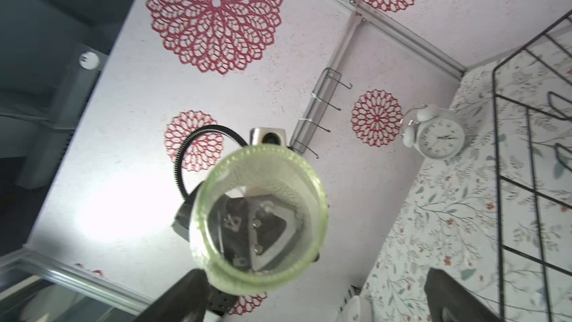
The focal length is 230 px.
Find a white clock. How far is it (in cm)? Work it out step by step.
Location: (437, 134)
Opposite edges: (429, 158), (439, 108)
Size in the image = sqrt((439 - 429)^2 + (158 - 108)^2) = 51 px
Actual size ≈ 11.4 cm
Depth = focal length * actual size / size in the image = 230 * 11.4 / 51 = 51.4 cm
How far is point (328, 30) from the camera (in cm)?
69.9
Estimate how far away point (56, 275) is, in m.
0.638
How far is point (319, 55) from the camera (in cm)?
70.0
